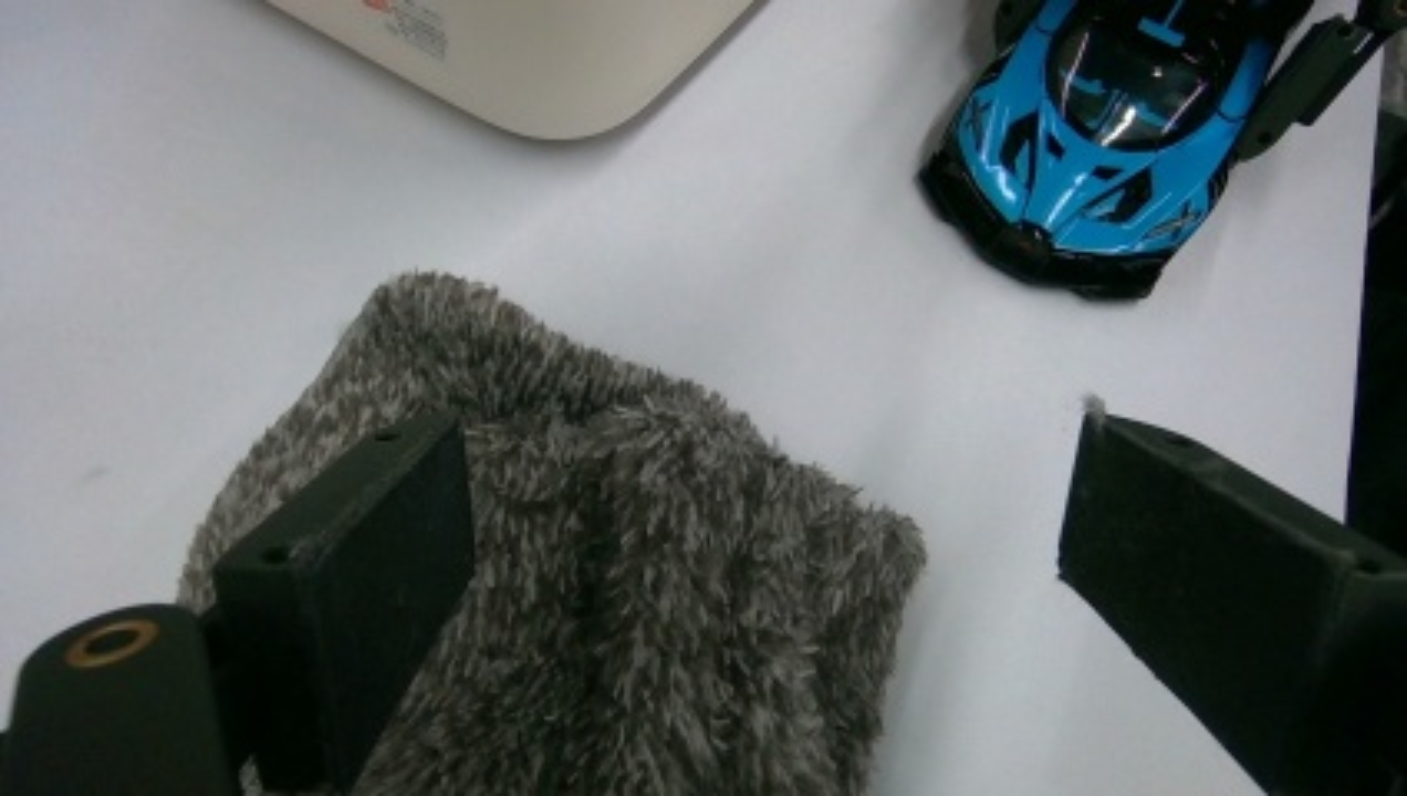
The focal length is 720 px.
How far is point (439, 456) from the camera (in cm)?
8.5
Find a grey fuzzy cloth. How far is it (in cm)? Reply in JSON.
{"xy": [662, 658], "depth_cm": 10.2}
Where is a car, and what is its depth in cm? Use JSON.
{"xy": [1076, 164], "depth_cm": 18.0}
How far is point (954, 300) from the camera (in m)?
0.186
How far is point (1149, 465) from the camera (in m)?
0.080
